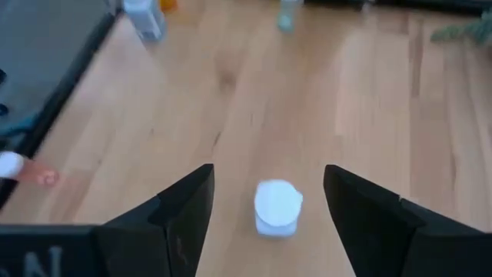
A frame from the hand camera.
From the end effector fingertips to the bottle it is 4.1 inches.
